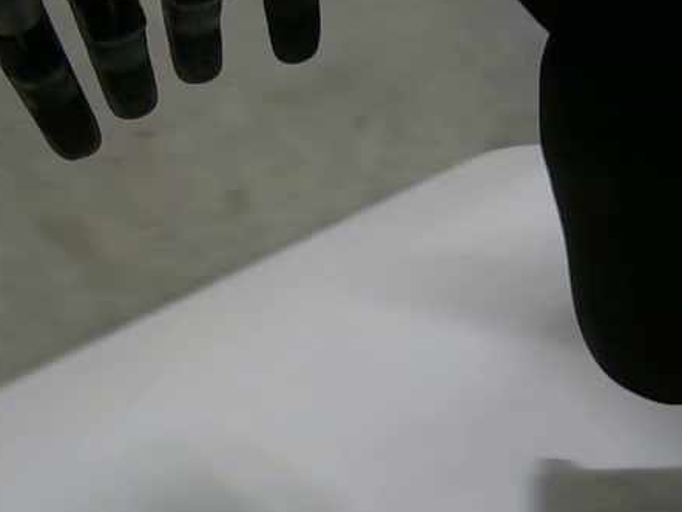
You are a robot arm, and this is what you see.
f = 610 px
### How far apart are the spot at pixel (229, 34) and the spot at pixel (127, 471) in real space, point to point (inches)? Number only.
18.1

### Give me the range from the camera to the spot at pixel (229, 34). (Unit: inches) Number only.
24.5

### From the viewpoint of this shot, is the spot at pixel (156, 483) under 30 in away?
Yes.

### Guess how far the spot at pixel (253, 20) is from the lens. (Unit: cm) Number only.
63.8

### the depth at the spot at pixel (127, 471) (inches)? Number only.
12.3

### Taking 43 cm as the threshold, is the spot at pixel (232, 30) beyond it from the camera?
Yes.

